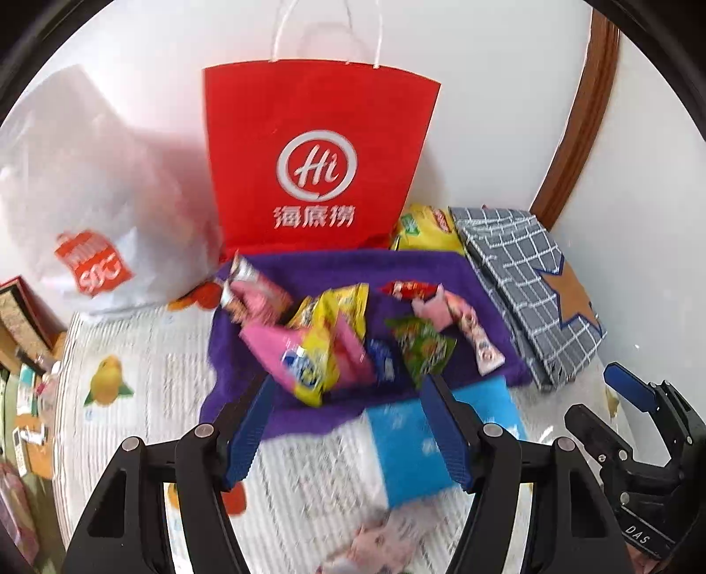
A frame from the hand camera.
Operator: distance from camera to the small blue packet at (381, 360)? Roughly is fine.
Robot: 266 mm
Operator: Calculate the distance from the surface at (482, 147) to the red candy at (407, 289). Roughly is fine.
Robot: 341 mm
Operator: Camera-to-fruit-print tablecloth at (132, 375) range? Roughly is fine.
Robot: 235 mm
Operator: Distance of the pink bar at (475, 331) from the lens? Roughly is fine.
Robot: 312 mm
